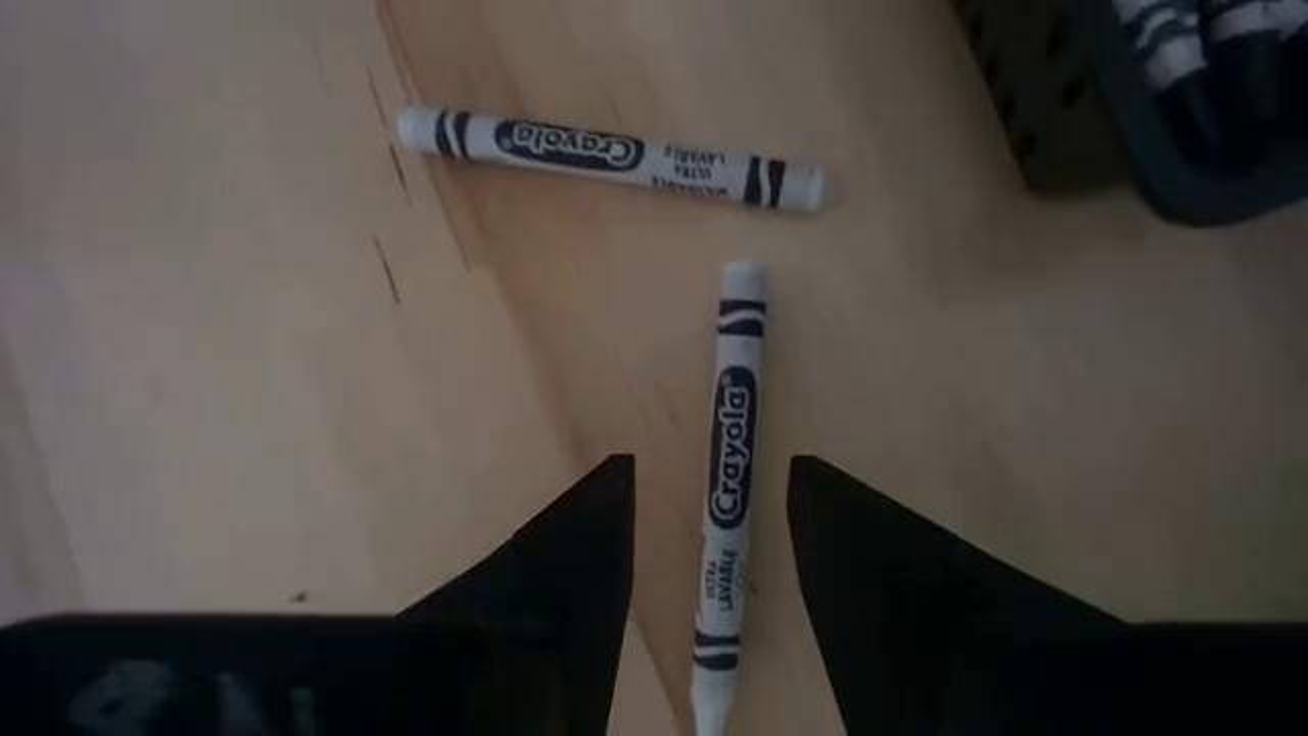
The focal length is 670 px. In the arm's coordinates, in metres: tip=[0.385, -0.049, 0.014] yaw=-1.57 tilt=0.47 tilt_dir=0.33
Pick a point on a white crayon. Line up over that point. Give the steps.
White crayon: at (751, 180)
Going straight down, the gripper lands at: (724, 484)
Gap right in the picture ≈ 0.006 m
Gap up in the picture ≈ 0.055 m
Picture right, in the arm's axes = (cos(yaw), sin(yaw)) = (cos(-1.57), sin(-1.57)) = (0.001, -1.000)
Picture up, in the arm's axes = (-sin(yaw), cos(yaw)) = (1.000, 0.001)
Move = gap right * picture right + gap up * picture up = 0.006 * (0.001, -1.000) + 0.055 * (1.000, 0.001) = (0.055, -0.006) m
Goal = tip + move = (0.385, -0.049) + (0.055, -0.006) = (0.440, -0.055) m
Distance to move = sqrt(0.055^2 + (-0.006)^2) = 0.055 m
Already lined up (within 0.02 m)? 0.055 >= 0.02, so no
